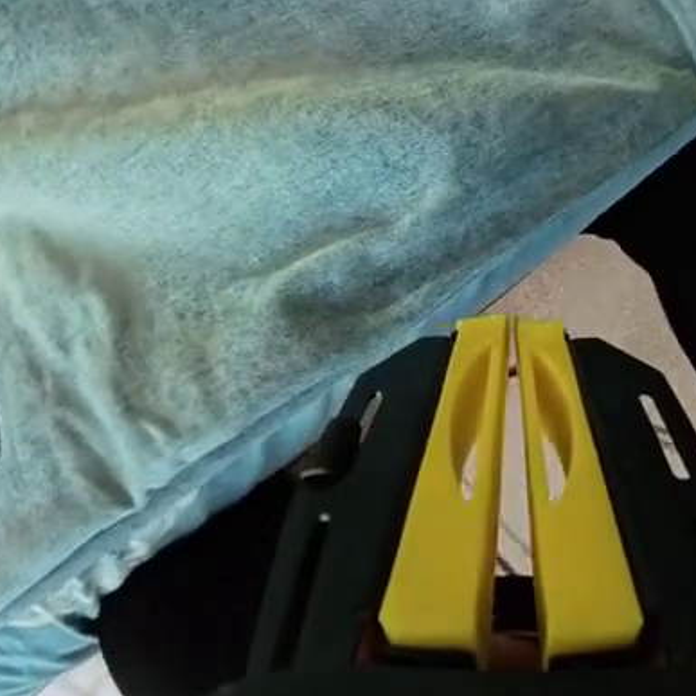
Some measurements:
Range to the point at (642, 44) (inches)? 10.9 inches
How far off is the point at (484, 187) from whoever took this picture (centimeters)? 27.6 centimeters
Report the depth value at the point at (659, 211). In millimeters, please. 376 millimeters
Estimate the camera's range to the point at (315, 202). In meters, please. 0.276 meters
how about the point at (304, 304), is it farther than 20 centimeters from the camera yes
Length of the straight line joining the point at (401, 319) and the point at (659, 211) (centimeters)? 28.3 centimeters
